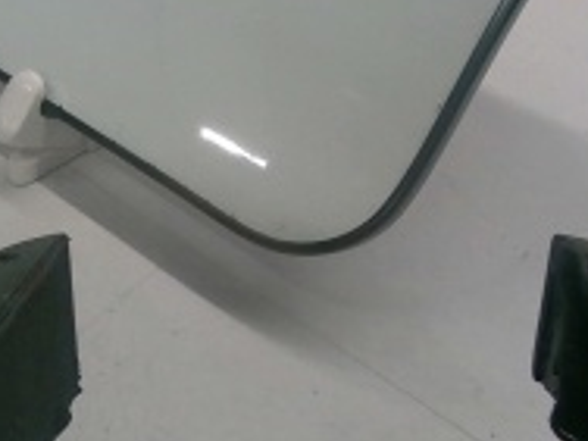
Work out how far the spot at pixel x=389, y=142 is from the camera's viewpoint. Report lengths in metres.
0.166 m

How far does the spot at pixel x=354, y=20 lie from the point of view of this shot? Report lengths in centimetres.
17.1 cm

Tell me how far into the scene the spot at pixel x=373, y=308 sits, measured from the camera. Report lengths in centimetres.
20.2 cm

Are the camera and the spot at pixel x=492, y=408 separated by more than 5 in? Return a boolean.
True

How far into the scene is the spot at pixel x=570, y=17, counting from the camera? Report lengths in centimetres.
34.8 cm

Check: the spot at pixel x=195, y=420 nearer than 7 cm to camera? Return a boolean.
False

